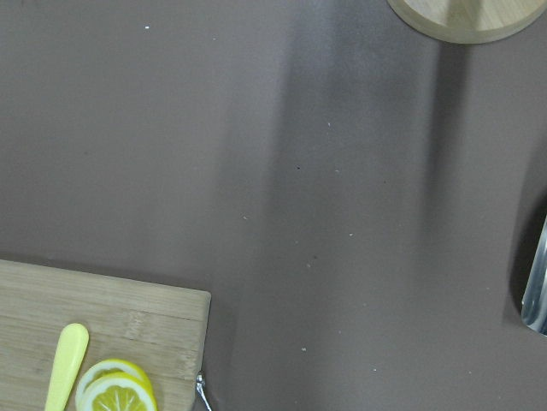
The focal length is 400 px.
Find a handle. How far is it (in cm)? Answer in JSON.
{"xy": [71, 346], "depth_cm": 30.1}
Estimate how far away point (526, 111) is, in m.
0.307
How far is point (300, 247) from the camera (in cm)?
31.1
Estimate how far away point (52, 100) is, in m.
0.347
